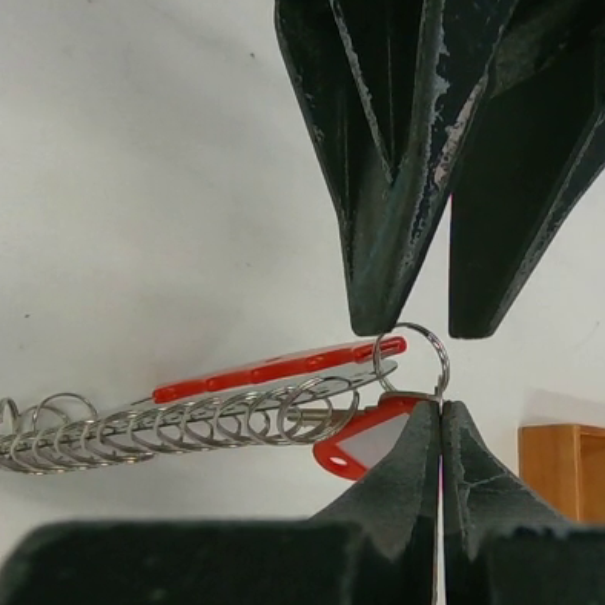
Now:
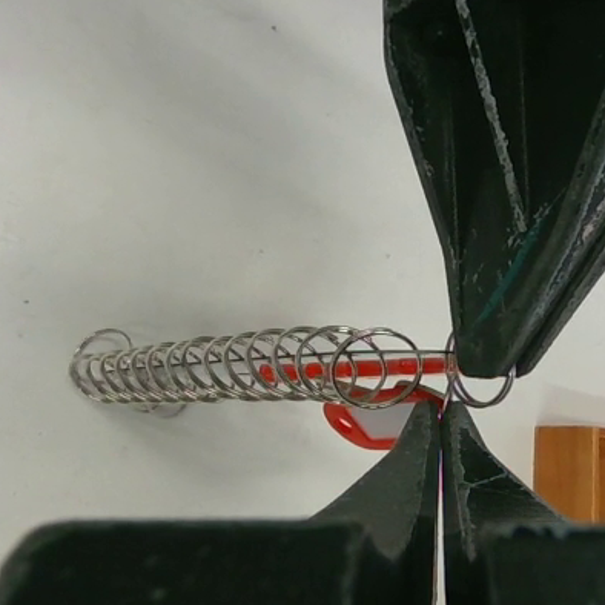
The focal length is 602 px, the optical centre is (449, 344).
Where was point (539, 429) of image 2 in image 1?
[522, 429]
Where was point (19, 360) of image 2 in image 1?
[21, 370]
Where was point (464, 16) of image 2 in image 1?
moved
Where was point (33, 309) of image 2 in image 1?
[32, 322]
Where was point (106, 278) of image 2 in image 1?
[101, 292]
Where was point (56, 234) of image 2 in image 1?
[52, 252]
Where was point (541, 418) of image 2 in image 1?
[524, 419]
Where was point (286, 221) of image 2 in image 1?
[270, 236]
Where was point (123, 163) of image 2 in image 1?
[114, 184]
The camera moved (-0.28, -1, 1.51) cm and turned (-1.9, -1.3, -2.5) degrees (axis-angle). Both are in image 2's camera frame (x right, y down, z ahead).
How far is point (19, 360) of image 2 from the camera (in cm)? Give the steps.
Match in image 1: (21, 370)
Lens distortion: too large to triangulate
Estimated depth ≈ 20.7 cm
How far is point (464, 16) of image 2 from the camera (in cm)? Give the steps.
Match in image 1: it moved, so can't triangulate
Estimated depth ≈ 10.9 cm
